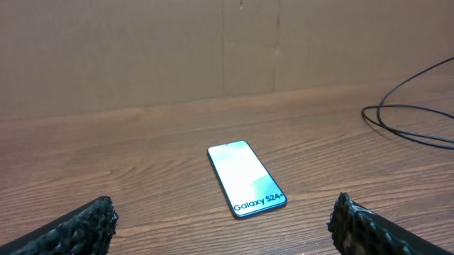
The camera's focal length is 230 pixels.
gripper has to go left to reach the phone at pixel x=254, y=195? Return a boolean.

false

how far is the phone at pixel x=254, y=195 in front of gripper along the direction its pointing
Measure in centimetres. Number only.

17.2

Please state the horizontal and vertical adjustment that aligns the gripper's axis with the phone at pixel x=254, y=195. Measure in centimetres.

3.7 to the right; 14.9 down

